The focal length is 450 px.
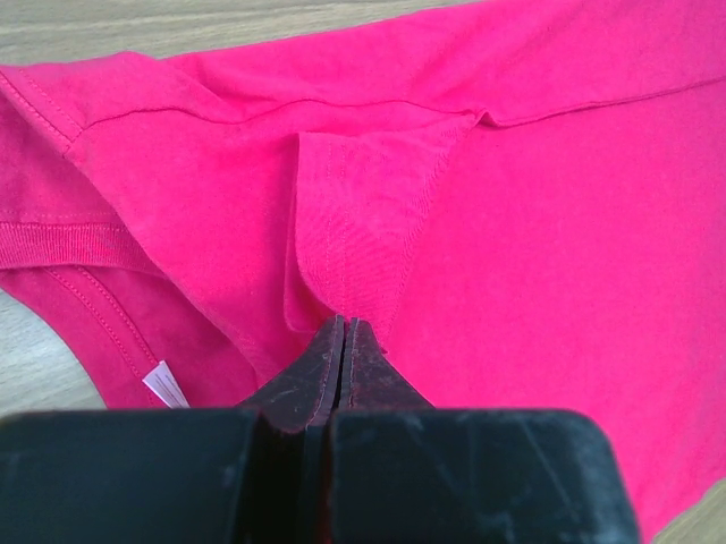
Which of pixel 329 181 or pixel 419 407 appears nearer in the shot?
pixel 419 407

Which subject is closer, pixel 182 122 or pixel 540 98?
pixel 182 122

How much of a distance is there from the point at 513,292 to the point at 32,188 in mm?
254

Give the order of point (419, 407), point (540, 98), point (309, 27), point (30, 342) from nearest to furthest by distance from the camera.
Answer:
point (419, 407) < point (30, 342) < point (309, 27) < point (540, 98)

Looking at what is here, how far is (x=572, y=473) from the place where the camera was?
3.1cm

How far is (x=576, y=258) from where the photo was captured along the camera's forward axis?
11.42 inches

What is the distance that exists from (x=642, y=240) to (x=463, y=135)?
160 mm

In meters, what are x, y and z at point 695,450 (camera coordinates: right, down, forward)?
(0.234, 0.122, 0.312)

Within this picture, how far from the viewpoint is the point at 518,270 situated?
10.79 inches

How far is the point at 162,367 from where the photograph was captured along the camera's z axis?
20.4 cm

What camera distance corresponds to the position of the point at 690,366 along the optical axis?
315 millimetres

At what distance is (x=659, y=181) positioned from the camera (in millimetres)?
320

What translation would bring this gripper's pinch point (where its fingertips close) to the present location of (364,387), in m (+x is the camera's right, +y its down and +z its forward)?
(0.006, 0.005, -0.062)

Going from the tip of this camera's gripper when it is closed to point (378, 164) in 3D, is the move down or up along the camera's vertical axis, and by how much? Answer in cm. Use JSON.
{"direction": "up", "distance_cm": 7.3}

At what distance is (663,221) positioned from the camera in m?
0.32

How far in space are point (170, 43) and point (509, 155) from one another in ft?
0.66

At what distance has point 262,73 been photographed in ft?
0.74

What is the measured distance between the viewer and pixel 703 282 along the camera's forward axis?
0.33 metres

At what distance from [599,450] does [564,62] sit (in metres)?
0.33

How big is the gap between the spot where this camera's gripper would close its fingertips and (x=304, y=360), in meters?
0.05

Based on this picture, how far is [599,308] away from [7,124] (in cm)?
33.8

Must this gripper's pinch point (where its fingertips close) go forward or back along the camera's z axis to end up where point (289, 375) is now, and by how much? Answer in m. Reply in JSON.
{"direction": "back", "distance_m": 0.055}

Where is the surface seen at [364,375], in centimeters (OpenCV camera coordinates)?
(0.0, 2.1, 9.4)

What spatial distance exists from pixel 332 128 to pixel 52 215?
13.7 centimetres

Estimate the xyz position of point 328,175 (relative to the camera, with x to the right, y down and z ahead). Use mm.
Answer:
(-18, -49, 210)

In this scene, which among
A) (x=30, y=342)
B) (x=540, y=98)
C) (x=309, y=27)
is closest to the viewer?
(x=30, y=342)
